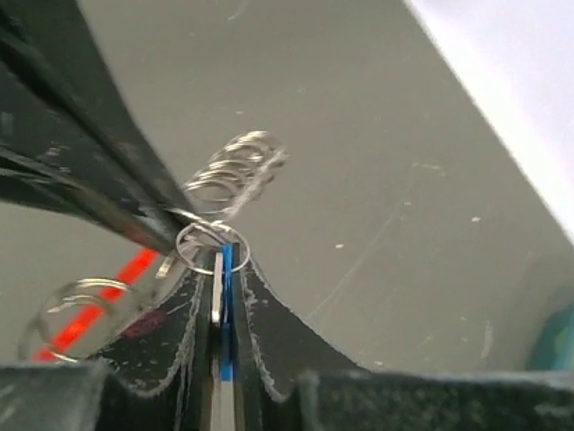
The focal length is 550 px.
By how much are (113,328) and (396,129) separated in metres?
0.393

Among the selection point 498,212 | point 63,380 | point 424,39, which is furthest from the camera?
point 424,39

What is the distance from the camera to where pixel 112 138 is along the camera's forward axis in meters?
0.116

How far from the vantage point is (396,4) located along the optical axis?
2.437ft

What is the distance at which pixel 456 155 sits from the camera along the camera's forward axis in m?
0.670

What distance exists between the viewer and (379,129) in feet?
2.080

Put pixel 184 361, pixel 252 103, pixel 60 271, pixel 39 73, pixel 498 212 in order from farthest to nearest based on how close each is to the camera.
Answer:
pixel 498 212 → pixel 252 103 → pixel 60 271 → pixel 39 73 → pixel 184 361

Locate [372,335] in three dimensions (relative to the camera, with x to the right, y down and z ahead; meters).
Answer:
(0.079, 0.111, 0.524)

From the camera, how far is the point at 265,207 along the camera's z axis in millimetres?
529

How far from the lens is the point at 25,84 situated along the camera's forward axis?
99mm

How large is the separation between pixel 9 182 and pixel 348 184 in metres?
0.469

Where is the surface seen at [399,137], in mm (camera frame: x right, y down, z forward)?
(129, -91, 642)

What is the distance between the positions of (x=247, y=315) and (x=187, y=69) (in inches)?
19.54

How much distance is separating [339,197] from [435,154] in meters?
0.157

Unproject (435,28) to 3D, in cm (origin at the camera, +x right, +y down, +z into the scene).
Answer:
(20.2, -25.5, 75.0)

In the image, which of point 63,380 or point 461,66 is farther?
point 461,66

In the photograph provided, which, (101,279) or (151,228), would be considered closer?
(151,228)

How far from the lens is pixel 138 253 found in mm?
458

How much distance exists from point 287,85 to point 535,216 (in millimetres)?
340

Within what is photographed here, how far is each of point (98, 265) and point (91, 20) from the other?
0.259m

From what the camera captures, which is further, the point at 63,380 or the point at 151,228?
the point at 151,228

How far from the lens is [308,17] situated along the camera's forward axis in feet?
2.165

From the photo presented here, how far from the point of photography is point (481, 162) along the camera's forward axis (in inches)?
26.86
